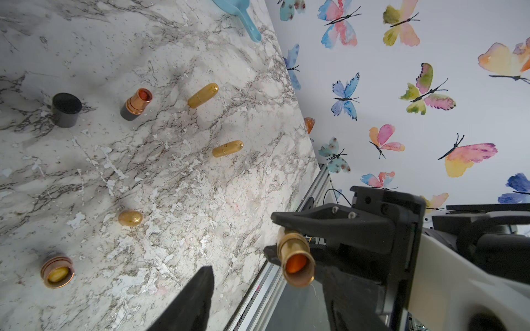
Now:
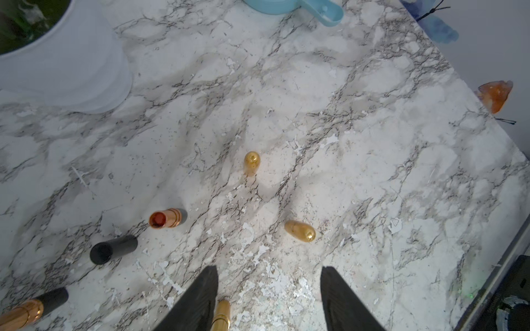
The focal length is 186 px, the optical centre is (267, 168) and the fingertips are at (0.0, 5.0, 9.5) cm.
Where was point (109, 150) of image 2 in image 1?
[44, 11]
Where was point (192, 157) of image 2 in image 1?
[145, 70]
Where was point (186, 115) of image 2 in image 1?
[142, 33]
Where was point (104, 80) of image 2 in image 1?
out of view
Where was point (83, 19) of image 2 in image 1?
out of view
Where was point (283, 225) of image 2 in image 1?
[211, 150]
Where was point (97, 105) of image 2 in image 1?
out of view
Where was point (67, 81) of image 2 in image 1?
out of view
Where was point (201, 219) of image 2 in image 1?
[148, 124]
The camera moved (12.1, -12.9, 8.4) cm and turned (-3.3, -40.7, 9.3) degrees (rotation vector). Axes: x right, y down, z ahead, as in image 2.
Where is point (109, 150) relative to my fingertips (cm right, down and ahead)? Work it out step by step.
Same point in image 1: (44, 11)
Lens distortion: small
With the camera's turn undone = (44, 11) rotated by (3.3, 40.7, -9.3) degrees = (220, 73)
Parallax in x = 220 − 109 = 111 px
Pixels from centre = 220 − 267 = -47 px
Depth = (focal length × move right − pixels from centre × move ahead) / parallax = (186 × 12.1 − (-47) × 8.4) / 111 = (2250.6 − (-394.8)) / 111 = 2645.4 / 111 = 23.8 cm
Right of the camera = (x − centre x) × depth / focal length = (109 − 267) × 23.8 / 186 = -20.2 cm
Down from the camera = (y − centre y) × depth / focal length = (150 − 168) × 23.8 / 186 = -2.3 cm
From the fingertips = (right, down, depth) − fingertips = (-20.2, -2.3, 23.8) − (0.0, 5.0, 9.5) = (-20.2, -7.3, 14.3) cm
Would the fingertips close on that exact spot? no
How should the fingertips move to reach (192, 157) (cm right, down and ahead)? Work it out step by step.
Same point in image 1: (145, 70)
Lens distortion: small
With the camera's turn undone = (145, 70) rotated by (3.3, 40.7, -9.3) degrees = (277, 83)
Parallax in x = 277 − 192 = 85 px
Pixels from centre = 277 − 267 = 10 px
Depth = (focal length × move right − pixels from centre × move ahead) / parallax = (186 × 12.1 − 10 × 8.4) / 85 = (2250.6 − 84) / 85 = 2166.6 / 85 = 25.5 cm
Right of the camera = (x − centre x) × depth / focal length = (192 − 267) × 25.5 / 186 = -10.3 cm
Down from the camera = (y − centre y) × depth / focal length = (157 − 168) × 25.5 / 186 = -1.5 cm
From the fingertips = (right, down, depth) − fingertips = (-10.3, -1.5, 25.5) − (0.0, 5.0, 9.5) = (-10.3, -6.5, 16.0) cm
Would the fingertips close on that exact spot? no
